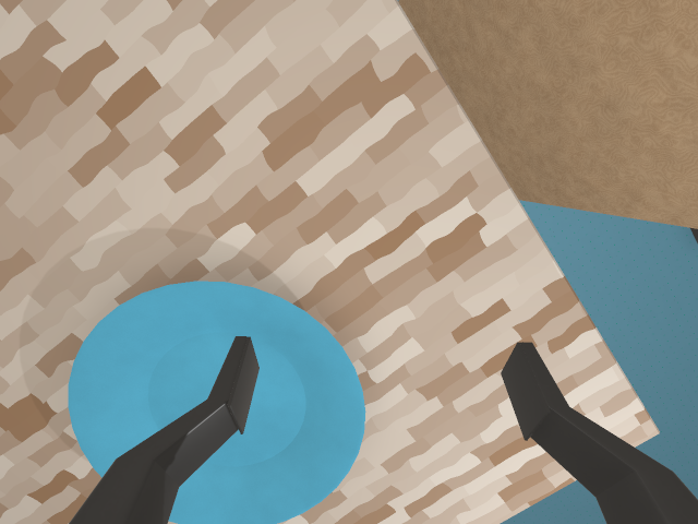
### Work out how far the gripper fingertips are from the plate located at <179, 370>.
about 20.8 centimetres

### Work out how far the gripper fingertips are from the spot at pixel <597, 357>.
about 24.8 centimetres

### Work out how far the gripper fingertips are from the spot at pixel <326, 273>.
about 13.9 centimetres

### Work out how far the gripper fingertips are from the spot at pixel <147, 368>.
about 22.1 centimetres

